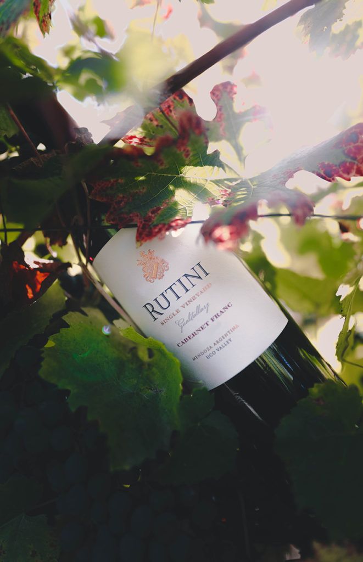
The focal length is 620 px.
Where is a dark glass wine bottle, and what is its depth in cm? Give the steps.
Location: (211, 320)
Endpoints: (94, 220), (303, 396)
Apparent span = √((303 - 94)² + (396 - 220)²) = 273 px
Physical span ≈ 19.0 cm
Depth = focal length × physical span / apparent span = 620 × 19.0 / 273 = 43.2 cm
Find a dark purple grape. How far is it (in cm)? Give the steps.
Location: (141, 521)
Endpoints: (141, 537), (144, 504)
Apparent span = √((144 - 141)² + (537 - 504)²) = 33 px
Physical span ≈ 2.0 cm
Depth = focal length × physical span / apparent span = 620 × 2.0 / 33 = 37.6 cm
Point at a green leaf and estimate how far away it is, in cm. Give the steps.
Location: (117, 383)
Endpoints: (63, 318), (168, 445)
Apparent span = √((168 - 63)² + (445 - 318)²) = 165 px
Physical span ≈ 10.7 cm
Depth = focal length × physical span / apparent span = 620 × 10.7 / 165 = 40.2 cm
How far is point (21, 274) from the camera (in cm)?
46.1
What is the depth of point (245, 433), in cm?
48.1
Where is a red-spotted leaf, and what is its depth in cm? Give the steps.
Location: (161, 172)
Endpoints: (117, 225), (201, 120)
Apparent span = √((201 - 117)² + (225 - 120)²) = 134 px
Physical span ≈ 8.7 cm
Depth = focal length × physical span / apparent span = 620 × 8.7 / 134 = 40.3 cm
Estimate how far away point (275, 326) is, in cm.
43.7
